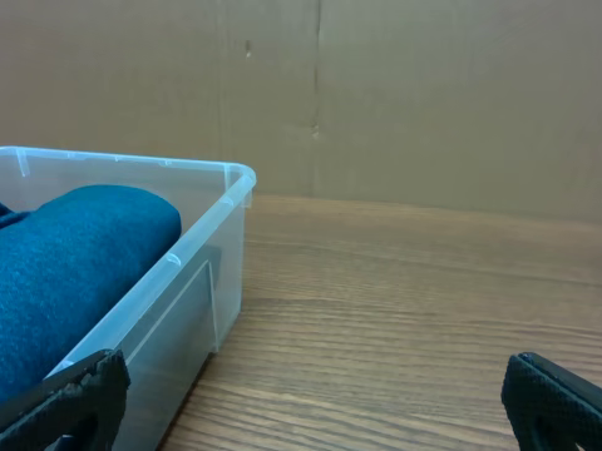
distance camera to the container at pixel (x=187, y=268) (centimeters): 24.1
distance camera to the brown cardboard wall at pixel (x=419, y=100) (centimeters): 56.4
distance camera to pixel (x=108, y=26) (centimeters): 60.2
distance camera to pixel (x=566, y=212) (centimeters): 58.8
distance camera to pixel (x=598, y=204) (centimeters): 57.3
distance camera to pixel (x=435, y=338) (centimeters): 36.0
